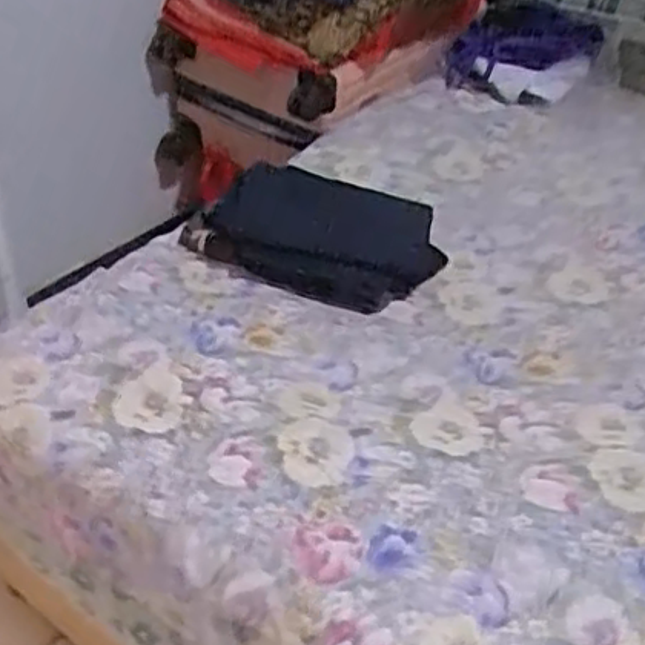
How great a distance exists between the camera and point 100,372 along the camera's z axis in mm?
1132

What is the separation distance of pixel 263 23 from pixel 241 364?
65.6 centimetres

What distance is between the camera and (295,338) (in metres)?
1.225

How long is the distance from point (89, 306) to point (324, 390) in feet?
1.148

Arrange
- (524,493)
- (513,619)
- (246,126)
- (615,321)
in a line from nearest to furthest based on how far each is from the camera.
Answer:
(513,619), (524,493), (615,321), (246,126)

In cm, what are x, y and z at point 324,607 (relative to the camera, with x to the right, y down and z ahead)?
(0.2, 29.3, 92.2)

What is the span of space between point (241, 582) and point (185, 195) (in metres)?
1.109

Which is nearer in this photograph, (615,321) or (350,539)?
(350,539)

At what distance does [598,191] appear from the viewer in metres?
1.664

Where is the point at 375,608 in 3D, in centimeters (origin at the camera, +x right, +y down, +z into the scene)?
(5.4, 29.4, 92.3)

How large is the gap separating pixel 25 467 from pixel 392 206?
2.066 feet

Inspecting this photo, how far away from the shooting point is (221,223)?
4.411ft

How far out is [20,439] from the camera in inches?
42.28

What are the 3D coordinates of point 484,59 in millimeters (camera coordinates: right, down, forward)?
(306, -498, 1750)

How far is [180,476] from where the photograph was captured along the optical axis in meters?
1.030

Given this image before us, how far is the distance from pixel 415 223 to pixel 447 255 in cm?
8.7

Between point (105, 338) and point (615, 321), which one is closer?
point (105, 338)

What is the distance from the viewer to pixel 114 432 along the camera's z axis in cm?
106.8

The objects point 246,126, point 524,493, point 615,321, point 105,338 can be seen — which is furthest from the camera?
point 246,126

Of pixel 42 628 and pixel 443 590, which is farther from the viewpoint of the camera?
pixel 42 628

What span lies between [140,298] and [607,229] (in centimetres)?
77.3

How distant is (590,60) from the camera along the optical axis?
1.751 m

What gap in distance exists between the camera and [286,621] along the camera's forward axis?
924 millimetres
